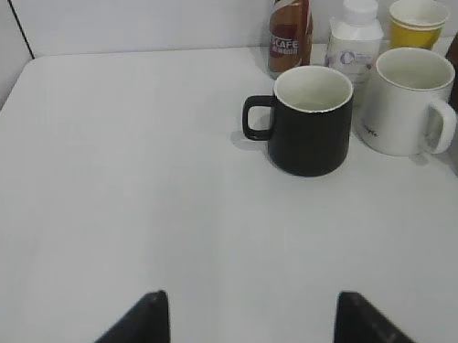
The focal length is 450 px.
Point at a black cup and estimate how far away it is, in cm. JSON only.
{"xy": [312, 119], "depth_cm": 43.9}
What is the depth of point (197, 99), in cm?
59.2
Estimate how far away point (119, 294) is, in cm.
39.2
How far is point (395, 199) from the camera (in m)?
0.461
